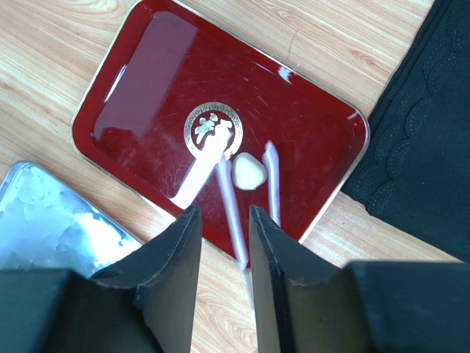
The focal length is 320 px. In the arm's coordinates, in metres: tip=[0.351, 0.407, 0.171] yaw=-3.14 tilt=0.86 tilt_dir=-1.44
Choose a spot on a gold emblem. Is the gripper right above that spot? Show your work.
Gold emblem: pixel (214, 116)
Spot straight below the gripper: (249, 189)
Gap right in the picture ≈ -0.032 m
Gap up in the picture ≈ 0.067 m
Picture right, in the arm's axes = (cos(yaw), sin(yaw)) = (cos(-3.14), sin(-3.14)) = (-1.000, -0.002)
Picture up, in the arm's axes = (-sin(yaw), cos(yaw)) = (0.002, -1.000)
Move = gap right × picture right + gap up × picture up = -0.032 × (-1.000, -0.002) + 0.067 × (0.002, -1.000) = (0.032, -0.067) m
Target = tip + move = (0.351, 0.407) + (0.032, -0.067) = (0.383, 0.340) m
Length of the move = √(0.032² + (-0.067)²) = 0.074 m
Lined up (within 0.02 m)? 0.074 ≥ 0.02, so no
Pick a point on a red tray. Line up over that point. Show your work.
Red tray: pixel (177, 66)
Spot straight below the gripper: (249, 189)
Gap right in the picture ≈ -0.067 m
Gap up in the picture ≈ 0.115 m
Picture right, in the arm's axes = (cos(yaw), sin(yaw)) = (cos(-3.14), sin(-3.14)) = (-1.000, -0.002)
Picture up, in the arm's axes = (-sin(yaw), cos(yaw)) = (0.002, -1.000)
Move = gap right × picture right + gap up × picture up = -0.067 × (-1.000, -0.002) + 0.115 × (0.002, -1.000) = (0.067, -0.115) m
Target = tip + move = (0.351, 0.407) + (0.067, -0.115) = (0.418, 0.292) m
Length of the move = √(0.067² + (-0.115)²) = 0.133 m
Lined up before the move (within 0.02 m)? 0.133 ≥ 0.02, so no
